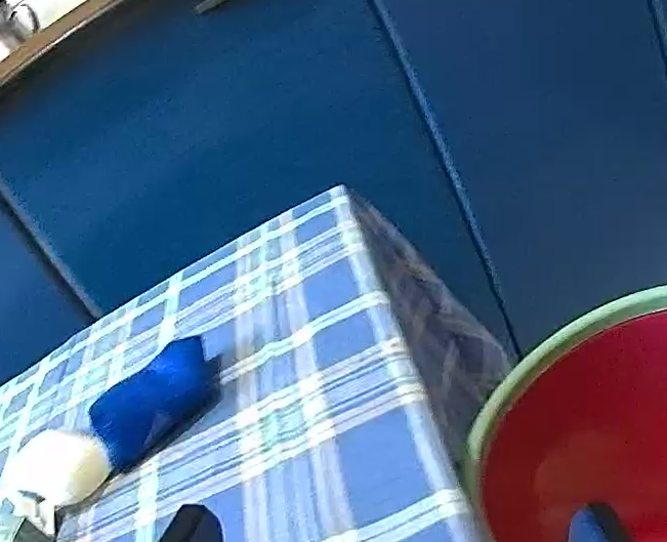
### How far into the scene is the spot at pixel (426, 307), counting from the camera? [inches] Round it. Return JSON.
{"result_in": 20}

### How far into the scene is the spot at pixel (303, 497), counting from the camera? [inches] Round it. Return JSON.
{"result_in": 10}

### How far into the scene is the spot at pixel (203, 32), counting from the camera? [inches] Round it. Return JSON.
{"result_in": 25}

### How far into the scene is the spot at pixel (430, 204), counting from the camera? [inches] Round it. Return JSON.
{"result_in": 31}

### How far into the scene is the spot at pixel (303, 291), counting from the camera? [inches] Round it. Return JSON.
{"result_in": 16}

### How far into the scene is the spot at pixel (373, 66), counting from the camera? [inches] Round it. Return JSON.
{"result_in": 27}

